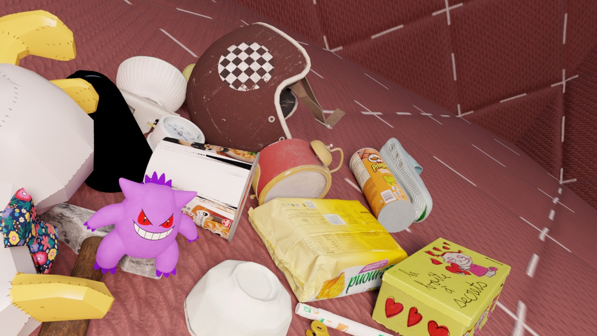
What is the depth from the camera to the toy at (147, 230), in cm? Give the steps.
Edges: (84, 224), (194, 224)
Physical size parallel to the image plane ~ 10.4 cm
Size in the image = 194 - 84 = 110 px
Focal length ~ 430 px
Distance from the camera = focal length * physical size / size in the image = 430 * 10.4 / 110 = 40.7 cm
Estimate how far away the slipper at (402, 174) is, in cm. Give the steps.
Edges: (389, 138), (428, 216)
Physical size parallel to the image plane ~ 19.9 cm
Size in the image = sqrt((428 - 389)**2 + (216 - 138)**2) = 87 px
Distance from the camera = focal length * physical size / size in the image = 430 * 19.9 / 87 = 98.4 cm
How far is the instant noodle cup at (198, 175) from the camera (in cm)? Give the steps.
Edges: (147, 164), (246, 198)
Physical size parallel to the image plane ~ 13.7 cm
Size in the image = sqrt((246 - 147)**2 + (198 - 164)**2) = 105 px
Distance from the camera = focal length * physical size / size in the image = 430 * 13.7 / 105 = 56.1 cm
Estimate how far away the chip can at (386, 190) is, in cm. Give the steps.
Edges: (358, 150), (404, 229)
Physical size parallel to the image plane ~ 19.4 cm
Size in the image = sqrt((404 - 358)**2 + (229 - 150)**2) = 91 px
Distance from the camera = focal length * physical size / size in the image = 430 * 19.4 / 91 = 91.7 cm
